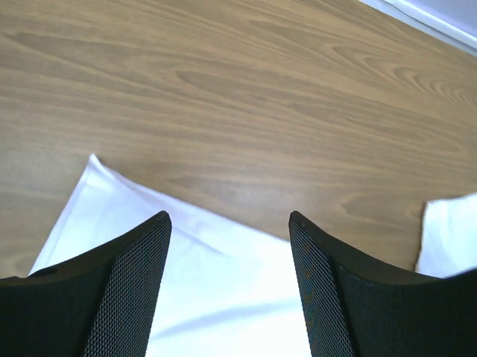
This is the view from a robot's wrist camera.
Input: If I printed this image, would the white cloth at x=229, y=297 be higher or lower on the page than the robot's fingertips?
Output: The white cloth at x=229, y=297 is lower in the image.
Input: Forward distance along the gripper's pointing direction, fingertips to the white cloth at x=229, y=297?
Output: 0.9 centimeters ahead.
